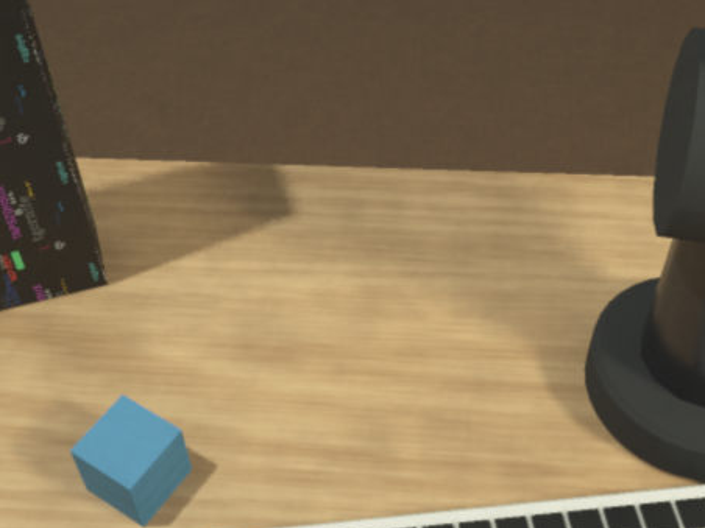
what is distance of pixel 673,47 to the camera -> 196.6 cm
Work out how far the cube at 133,460 is from the camera's viewpoint. -> 51.7 cm
Which is the closer of the two, pixel 39,10 or pixel 187,249? -> pixel 187,249
i need the depth for pixel 150,452 -> 52.0 cm
Find the depth of pixel 11,214. -> 58.1 cm
how far between pixel 11,214 and the cube at 133,460 -> 17.1 cm
Depth ordering question: pixel 159,63 in front of pixel 55,183 relative to the camera? Yes or no? -> no
